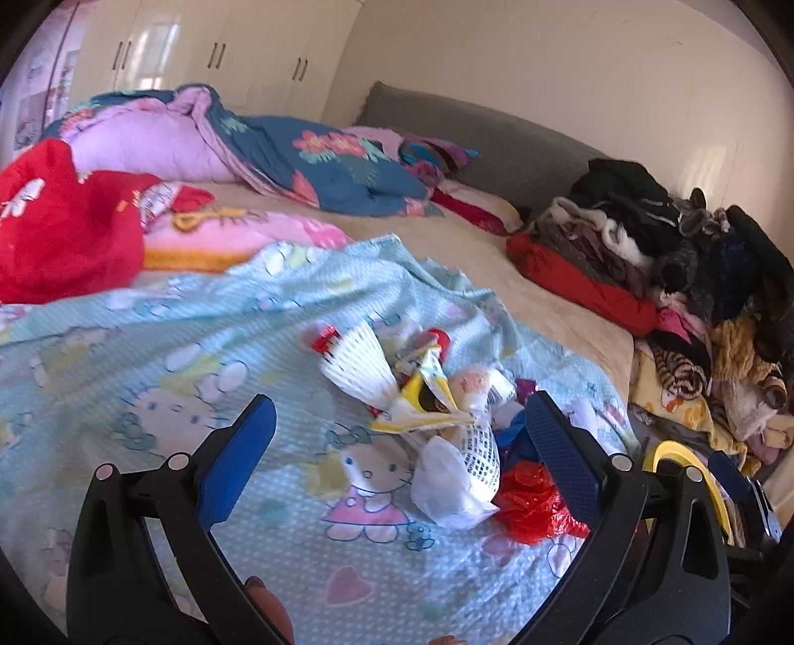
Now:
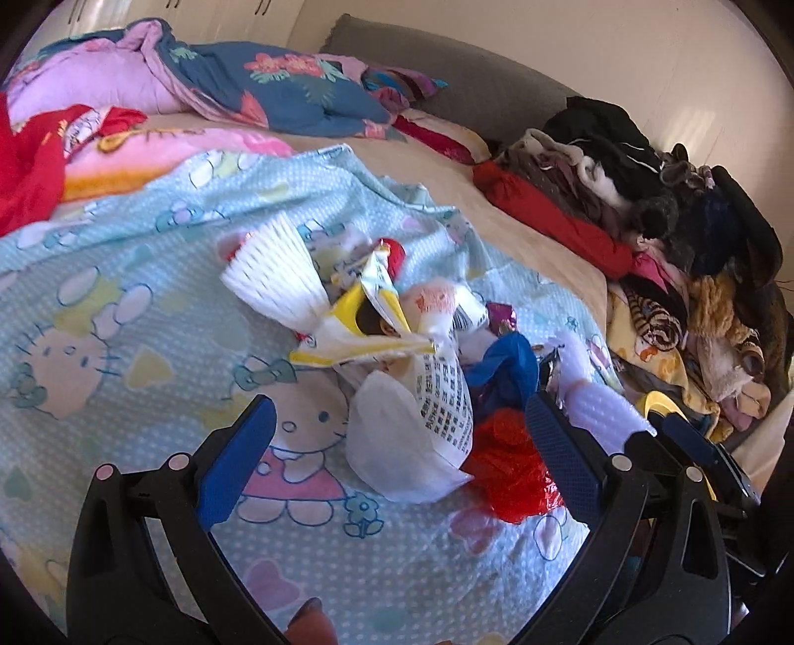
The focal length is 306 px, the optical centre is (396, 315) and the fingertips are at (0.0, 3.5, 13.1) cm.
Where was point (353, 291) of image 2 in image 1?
[414, 378]
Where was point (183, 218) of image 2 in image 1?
[266, 305]
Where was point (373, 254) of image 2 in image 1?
[429, 349]
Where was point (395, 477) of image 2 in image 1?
[445, 506]
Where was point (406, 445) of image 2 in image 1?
[454, 484]
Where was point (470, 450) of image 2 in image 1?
[497, 489]
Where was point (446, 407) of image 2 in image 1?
[481, 459]
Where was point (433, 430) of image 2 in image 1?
[472, 474]
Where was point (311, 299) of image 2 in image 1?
[384, 384]
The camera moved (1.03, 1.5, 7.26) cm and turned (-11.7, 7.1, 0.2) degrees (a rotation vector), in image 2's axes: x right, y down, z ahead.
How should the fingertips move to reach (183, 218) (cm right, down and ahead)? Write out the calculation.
Same point in image 1: (266, 305)
Lens distortion: too large to triangulate
Estimated depth ≈ 21.6 cm
Right of the camera ≈ -19.2 cm
Down from the camera ≈ -8.7 cm
From the fingertips = (right, down, depth) - fingertips = (-19.2, -8.7, 21.6) - (0.0, 3.5, 13.1) = (-19.2, -12.2, 8.5) cm
Between the fingers? no
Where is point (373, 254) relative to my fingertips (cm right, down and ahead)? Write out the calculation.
Same point in image 1: (429, 349)
Lens distortion: small
With the camera's turn undone = (429, 349) rotated by (11.7, -7.1, -0.2) degrees = (391, 286)
Shift in y = 286 - 254 = 32 px
Pixels from centre = 286 - 315 = -29 px
Depth = (focal length × move down - pixels from centre × move ahead) / shift = (306 × 1.5 - (-29) × 7.26) / 32 = (459 - (-210.54)) / 32 = 669.54 / 32 = 20.9 cm
Right of the camera = (x - centre x) × depth / focal length = (373 - 396) × 20.9 / 306 = -1.6 cm
Down from the camera = (y - centre y) × depth / focal length = (254 - 315) × 20.9 / 306 = -4.2 cm
From the fingertips = (right, down, depth) - fingertips = (-1.6, -4.2, 20.9) - (0.0, 3.5, 13.1) = (-1.6, -7.7, 7.8) cm
Between the fingers? no
